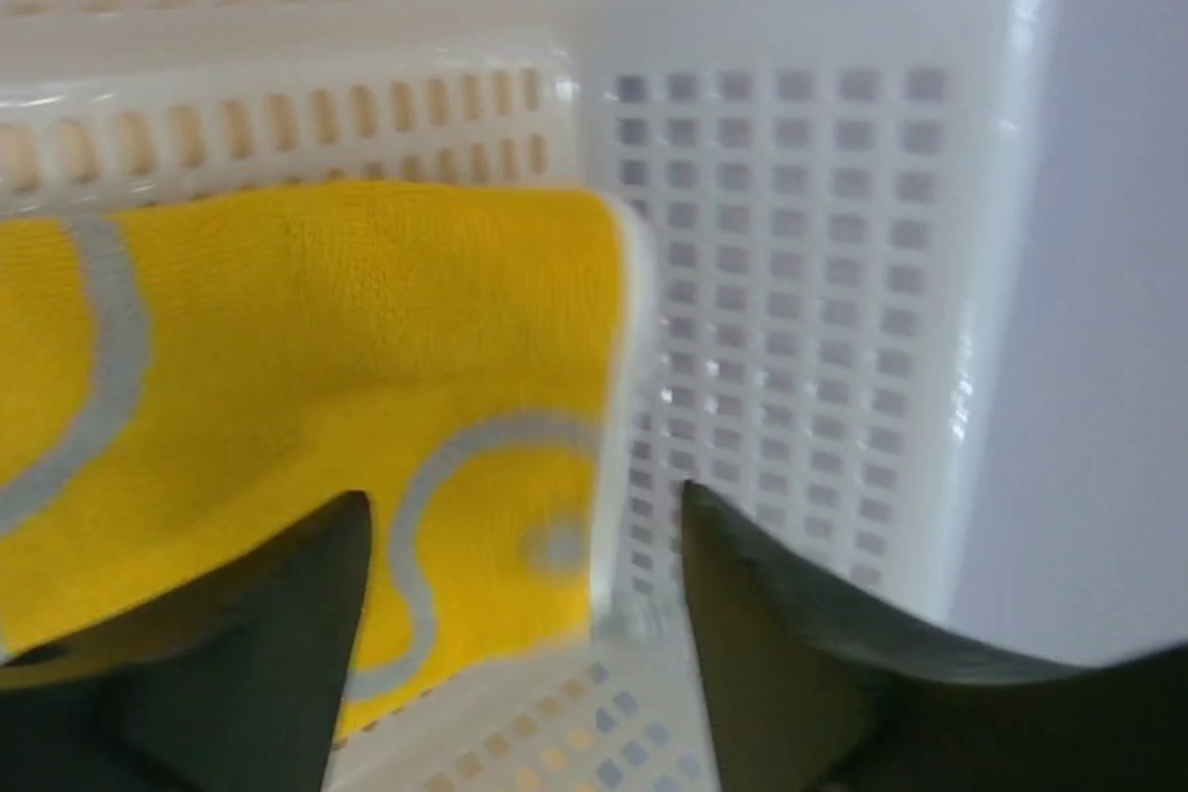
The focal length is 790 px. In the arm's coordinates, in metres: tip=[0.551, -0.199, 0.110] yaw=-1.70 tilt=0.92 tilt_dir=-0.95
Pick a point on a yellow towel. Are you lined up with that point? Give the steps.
Yellow towel: pixel (145, 387)
Where the gripper would land if it went straight down: (383, 441)
Gap right in the image ≈ -0.047 m
Gap up in the image ≈ 0.023 m
Image right, in the arm's axes = (cos(yaw), sin(yaw)) = (cos(-1.70), sin(-1.70)) = (-0.129, -0.992)
Image up, in the arm's axes = (-sin(yaw), cos(yaw)) = (0.992, -0.129)
Move = gap right × image right + gap up × image up = -0.047 × (-0.129, -0.992) + 0.023 × (0.992, -0.129) = (0.029, 0.044) m
Target = tip + move = (0.551, -0.199) + (0.029, 0.044) = (0.580, -0.155) m
Length of the move = √(0.029² + 0.044²) = 0.053 m
Lined up (within 0.02 m)? 0.053 ≥ 0.02, so no
